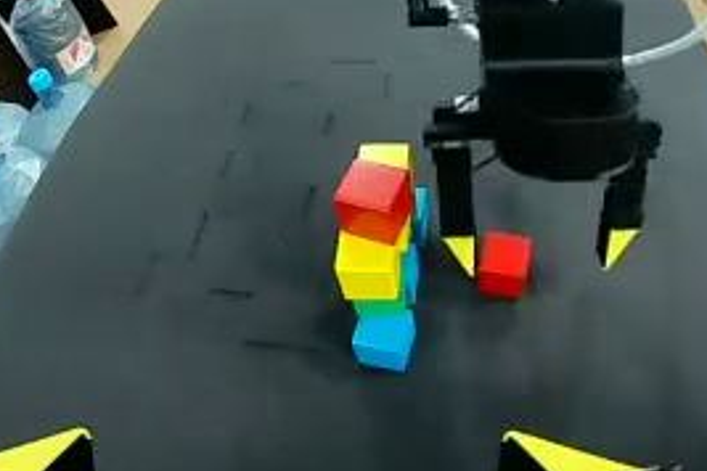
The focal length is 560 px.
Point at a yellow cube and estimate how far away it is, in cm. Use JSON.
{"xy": [369, 265], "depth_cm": 28.5}
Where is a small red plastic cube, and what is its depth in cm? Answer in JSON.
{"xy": [507, 252], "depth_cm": 33.6}
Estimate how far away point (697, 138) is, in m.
0.382
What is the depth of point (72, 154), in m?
0.556
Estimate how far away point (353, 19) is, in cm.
58.2
